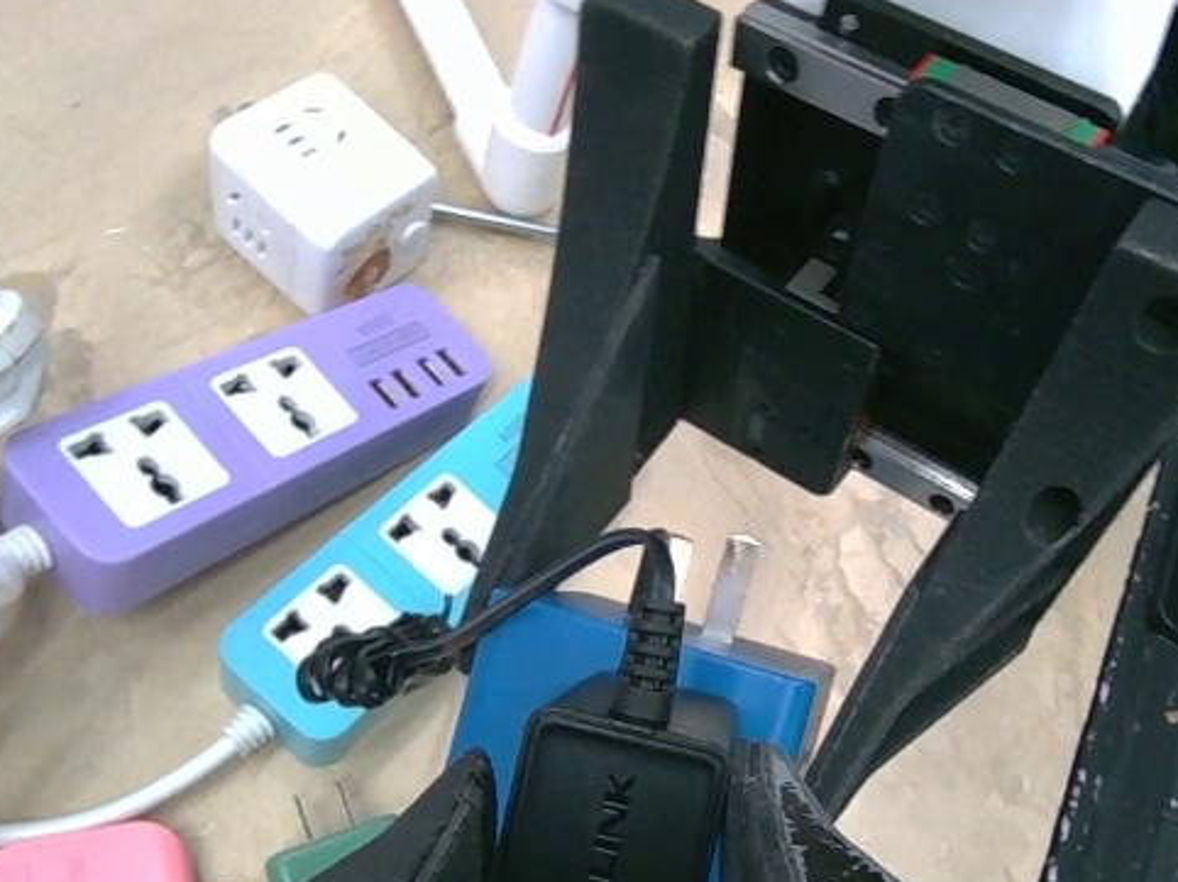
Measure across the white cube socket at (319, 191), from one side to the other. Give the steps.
True span ≈ 7.0 cm
Edges: (250, 261), (386, 125)
Span in pixels = √((386 − 250)² + (261 − 125)²) = 192 px
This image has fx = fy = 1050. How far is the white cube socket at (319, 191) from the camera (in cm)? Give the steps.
Depth = focal length × true span / span in pixels = 1050 × 7.0 / 192 = 38.3 cm
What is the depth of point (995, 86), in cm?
15.4
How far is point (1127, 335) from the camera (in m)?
0.146
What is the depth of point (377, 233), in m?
0.374
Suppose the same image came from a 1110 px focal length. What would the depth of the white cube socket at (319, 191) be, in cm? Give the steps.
Depth = focal length × true span / span in pixels = 1110 × 7.0 / 192 = 40.5 cm
